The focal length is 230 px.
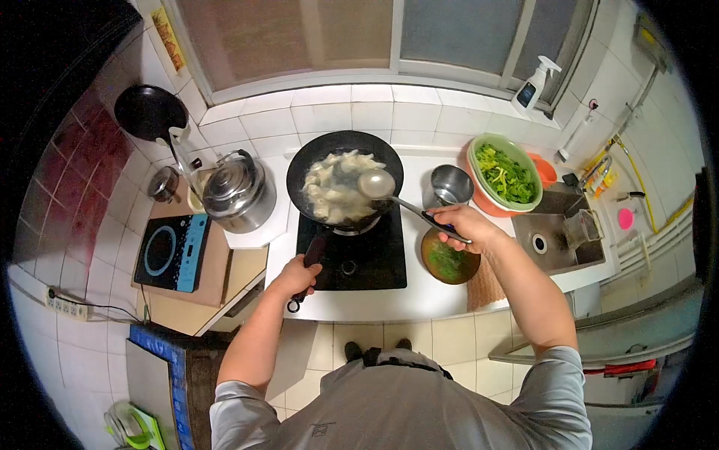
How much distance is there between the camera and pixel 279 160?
32.10 inches

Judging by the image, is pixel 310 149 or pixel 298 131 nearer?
pixel 310 149

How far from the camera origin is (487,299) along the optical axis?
59.9cm

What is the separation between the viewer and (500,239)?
310mm

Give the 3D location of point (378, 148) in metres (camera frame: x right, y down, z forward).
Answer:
(0.059, -0.230, 0.665)

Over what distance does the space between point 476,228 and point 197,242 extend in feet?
2.723

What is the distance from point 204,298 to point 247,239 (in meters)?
0.252

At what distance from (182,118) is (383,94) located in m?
0.724

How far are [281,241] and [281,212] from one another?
0.344ft

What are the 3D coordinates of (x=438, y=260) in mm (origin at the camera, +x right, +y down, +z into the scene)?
(231, 102, 638)

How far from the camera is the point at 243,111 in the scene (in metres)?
0.669

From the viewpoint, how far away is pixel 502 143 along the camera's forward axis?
72.1 centimetres

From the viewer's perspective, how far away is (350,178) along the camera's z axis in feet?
2.203

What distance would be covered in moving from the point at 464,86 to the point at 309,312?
0.915 metres

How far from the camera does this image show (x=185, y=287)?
1.927 feet

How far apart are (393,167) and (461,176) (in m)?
0.211

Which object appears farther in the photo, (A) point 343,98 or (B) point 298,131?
(B) point 298,131

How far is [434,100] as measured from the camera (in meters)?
0.643

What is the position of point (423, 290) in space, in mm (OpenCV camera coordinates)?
(190, 191, 641)

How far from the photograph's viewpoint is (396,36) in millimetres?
523
